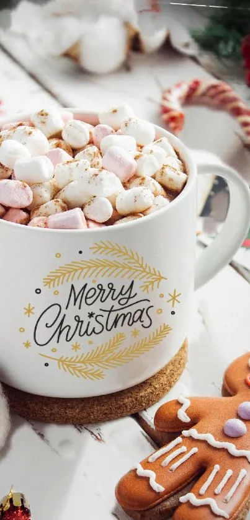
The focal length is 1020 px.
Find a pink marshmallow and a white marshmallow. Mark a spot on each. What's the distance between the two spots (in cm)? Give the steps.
Pink marshmallow: pixel (67, 220), depth ~ 37.0 cm
White marshmallow: pixel (100, 183), depth ~ 38.2 cm
Offset across the image ~ 1.8 cm
Depth offset = 38.2 - 37.0 = 1.2 cm
Total distance = sqrt(offset across the image**2 + depth offset**2) = sqrt(1.8**2 + 1.2**2) = 2.2 cm
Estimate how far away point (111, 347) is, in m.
0.390
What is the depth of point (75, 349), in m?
0.386
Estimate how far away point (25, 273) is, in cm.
37.5
